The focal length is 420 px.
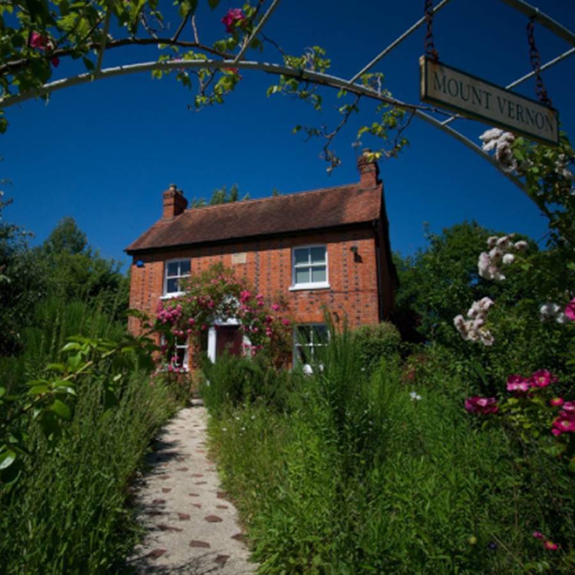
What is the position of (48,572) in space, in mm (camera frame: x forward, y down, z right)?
(2139, 1463, -1226)

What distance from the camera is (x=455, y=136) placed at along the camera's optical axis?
3.15m

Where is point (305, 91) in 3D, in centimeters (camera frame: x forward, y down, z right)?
(337, -159, 15)

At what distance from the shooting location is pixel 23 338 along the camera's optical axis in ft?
17.0

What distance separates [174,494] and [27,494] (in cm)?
218

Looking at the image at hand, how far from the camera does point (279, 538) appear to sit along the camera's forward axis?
2750 millimetres

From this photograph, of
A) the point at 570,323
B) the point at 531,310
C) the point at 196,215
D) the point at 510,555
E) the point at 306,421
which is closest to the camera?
the point at 510,555

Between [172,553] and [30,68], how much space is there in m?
3.17

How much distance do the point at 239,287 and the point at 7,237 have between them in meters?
6.96

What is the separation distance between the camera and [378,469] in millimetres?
3068

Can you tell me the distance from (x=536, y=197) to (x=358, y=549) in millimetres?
2849

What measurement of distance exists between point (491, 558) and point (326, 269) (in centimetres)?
1170

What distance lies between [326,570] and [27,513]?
163 centimetres

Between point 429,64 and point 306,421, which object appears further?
point 306,421

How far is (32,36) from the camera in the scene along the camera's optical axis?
235 centimetres

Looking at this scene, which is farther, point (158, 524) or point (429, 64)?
point (158, 524)

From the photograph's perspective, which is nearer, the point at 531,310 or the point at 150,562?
the point at 150,562

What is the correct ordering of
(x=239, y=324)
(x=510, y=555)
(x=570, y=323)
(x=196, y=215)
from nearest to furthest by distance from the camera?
(x=510, y=555) → (x=570, y=323) → (x=239, y=324) → (x=196, y=215)

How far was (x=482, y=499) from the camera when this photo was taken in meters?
2.32

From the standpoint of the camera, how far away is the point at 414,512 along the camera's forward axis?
2.25 m

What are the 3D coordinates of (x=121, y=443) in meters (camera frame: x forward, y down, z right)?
(3.84, 1.43, -1.53)

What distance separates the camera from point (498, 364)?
14.0ft

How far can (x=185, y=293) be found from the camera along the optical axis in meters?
14.6
